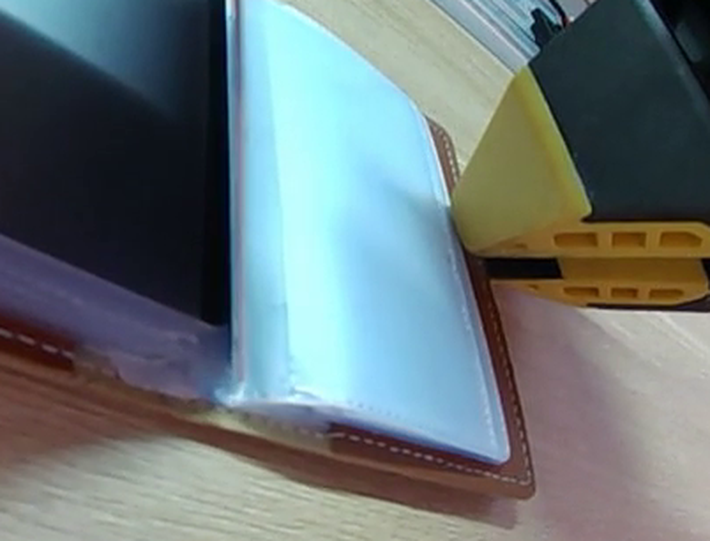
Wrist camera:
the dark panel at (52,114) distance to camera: 0.090 meters.
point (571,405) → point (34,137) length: 0.157 meters.
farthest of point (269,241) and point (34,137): Point (269,241).
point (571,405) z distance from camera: 0.195 meters.
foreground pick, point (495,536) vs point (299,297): Point (299,297).
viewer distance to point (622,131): 0.141 meters.
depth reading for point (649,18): 0.146 meters.
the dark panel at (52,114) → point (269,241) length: 0.039 meters.
